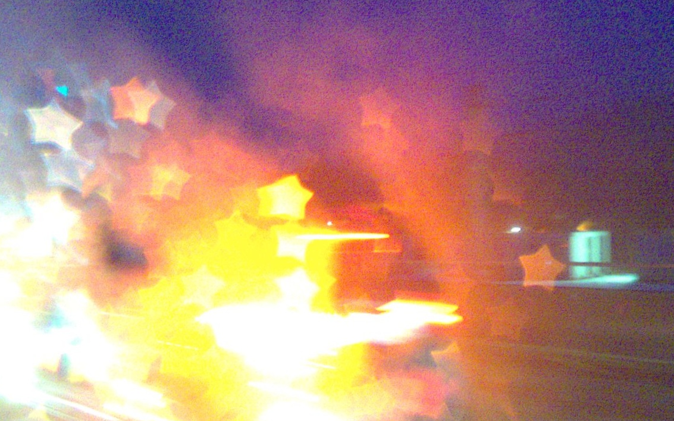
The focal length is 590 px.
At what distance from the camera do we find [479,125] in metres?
15.2

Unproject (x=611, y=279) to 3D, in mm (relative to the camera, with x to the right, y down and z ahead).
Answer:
(3459, 847, 7508)

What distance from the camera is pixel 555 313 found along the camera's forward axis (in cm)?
750

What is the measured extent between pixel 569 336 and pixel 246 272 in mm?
5461

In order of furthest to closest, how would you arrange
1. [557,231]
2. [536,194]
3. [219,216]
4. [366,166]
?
[366,166]
[536,194]
[557,231]
[219,216]

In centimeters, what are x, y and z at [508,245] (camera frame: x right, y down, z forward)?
(1112, 225, 3856)

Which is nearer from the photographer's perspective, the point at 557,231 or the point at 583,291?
the point at 583,291

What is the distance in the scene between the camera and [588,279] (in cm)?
735

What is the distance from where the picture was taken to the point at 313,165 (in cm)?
6685

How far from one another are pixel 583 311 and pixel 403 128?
5.86m

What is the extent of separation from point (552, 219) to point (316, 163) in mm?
29142

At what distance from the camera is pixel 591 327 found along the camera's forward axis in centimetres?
720

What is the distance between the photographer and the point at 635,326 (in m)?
6.88

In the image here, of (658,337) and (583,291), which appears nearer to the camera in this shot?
(658,337)

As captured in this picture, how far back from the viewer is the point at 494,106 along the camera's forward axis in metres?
15.1

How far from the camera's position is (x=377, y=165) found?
6420 cm

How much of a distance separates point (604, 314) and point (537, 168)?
43.4 meters

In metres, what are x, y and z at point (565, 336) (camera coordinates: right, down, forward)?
(2.82, 1.52, 7.31)

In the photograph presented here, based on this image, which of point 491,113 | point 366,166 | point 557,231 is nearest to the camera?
point 491,113

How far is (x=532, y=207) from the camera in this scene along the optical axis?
45.0 m

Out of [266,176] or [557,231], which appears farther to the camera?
[266,176]

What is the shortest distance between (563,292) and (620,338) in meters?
0.85

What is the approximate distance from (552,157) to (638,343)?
138ft
